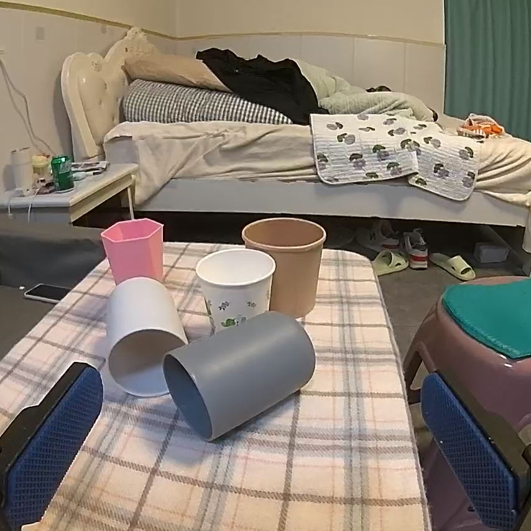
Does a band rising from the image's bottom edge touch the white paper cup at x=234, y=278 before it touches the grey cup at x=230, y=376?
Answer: no
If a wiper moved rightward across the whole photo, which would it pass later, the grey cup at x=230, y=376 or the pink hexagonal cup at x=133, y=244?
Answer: the grey cup
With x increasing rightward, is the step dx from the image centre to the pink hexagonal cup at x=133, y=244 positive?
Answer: no
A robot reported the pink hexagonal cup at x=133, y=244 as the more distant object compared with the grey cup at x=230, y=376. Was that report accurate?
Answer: yes
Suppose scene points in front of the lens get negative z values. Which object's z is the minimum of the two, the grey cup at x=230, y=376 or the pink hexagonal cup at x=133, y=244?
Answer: the pink hexagonal cup
